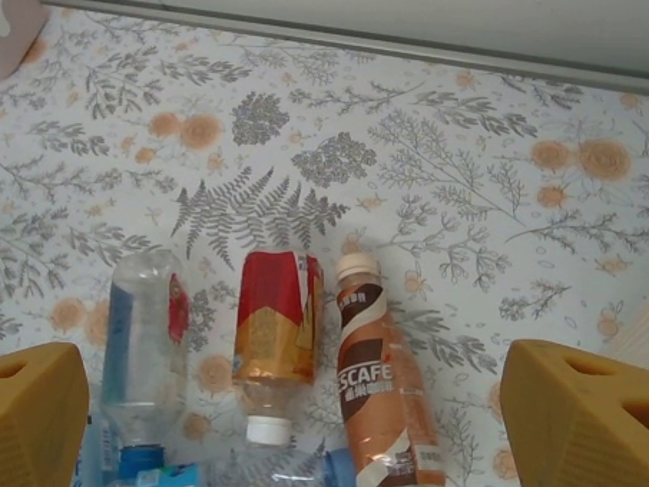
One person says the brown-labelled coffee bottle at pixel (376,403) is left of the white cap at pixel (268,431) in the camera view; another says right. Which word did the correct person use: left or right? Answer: right
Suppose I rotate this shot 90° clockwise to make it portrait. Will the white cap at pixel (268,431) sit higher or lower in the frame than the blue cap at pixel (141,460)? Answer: lower
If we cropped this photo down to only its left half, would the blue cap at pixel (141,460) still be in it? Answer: yes
